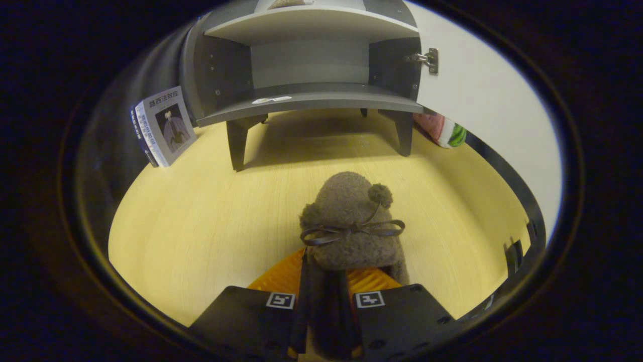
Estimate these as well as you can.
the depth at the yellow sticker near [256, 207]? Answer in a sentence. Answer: I can't see the yellow sticker here.
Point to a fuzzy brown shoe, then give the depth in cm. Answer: [349, 221], 12.2 centimeters
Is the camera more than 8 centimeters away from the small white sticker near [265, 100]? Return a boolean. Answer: True
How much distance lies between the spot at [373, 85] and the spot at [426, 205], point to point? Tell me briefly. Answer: roughly 42.0 centimeters
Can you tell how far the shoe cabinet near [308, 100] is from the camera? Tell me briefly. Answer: 18.3 centimeters from the camera.
